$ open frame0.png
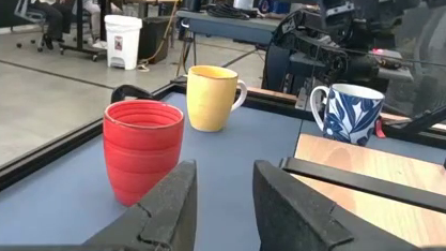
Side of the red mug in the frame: left.
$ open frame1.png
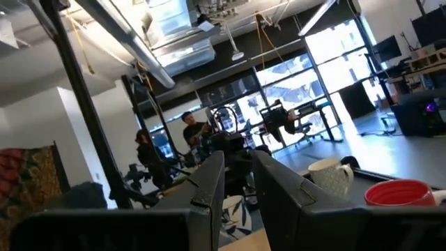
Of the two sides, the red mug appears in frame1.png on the right.
